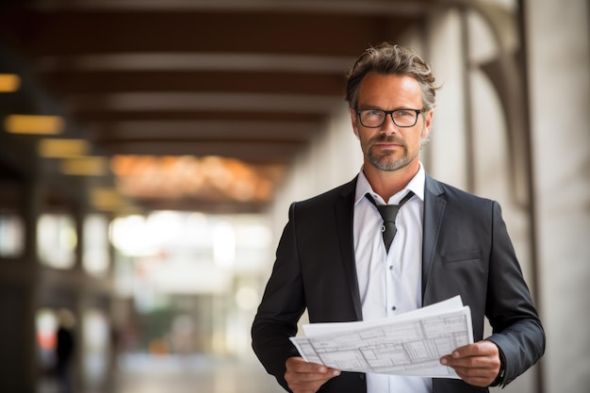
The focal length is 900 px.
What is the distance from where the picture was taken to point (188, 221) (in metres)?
44.0

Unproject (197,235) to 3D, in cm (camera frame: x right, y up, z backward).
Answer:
(-471, -187, -4356)

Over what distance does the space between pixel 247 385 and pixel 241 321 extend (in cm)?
2437

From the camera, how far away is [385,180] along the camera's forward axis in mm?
2557

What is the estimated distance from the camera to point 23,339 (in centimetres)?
1673

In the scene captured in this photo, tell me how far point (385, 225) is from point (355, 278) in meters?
0.18

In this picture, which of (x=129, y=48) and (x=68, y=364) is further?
(x=68, y=364)

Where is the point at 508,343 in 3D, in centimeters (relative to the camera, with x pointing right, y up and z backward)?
(54, -37, -229)

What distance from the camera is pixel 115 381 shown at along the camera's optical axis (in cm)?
2477

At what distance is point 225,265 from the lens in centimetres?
4434

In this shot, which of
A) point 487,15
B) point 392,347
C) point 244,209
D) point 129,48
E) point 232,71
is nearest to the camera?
point 392,347

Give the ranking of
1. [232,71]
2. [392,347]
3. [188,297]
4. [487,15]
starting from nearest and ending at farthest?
[392,347] → [487,15] → [232,71] → [188,297]

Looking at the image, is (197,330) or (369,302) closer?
(369,302)

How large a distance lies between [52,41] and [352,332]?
1262 cm

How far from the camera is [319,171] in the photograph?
71.3 ft

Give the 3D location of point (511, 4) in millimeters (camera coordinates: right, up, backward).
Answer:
(2221, 1975, -9266)

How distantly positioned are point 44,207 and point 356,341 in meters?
17.3

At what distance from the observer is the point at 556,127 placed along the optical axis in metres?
6.88

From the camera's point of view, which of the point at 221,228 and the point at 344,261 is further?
the point at 221,228

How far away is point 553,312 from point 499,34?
3.32 metres

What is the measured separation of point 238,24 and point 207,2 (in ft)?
7.52

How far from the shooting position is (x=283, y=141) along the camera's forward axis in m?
23.5

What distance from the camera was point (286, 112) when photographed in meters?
20.4
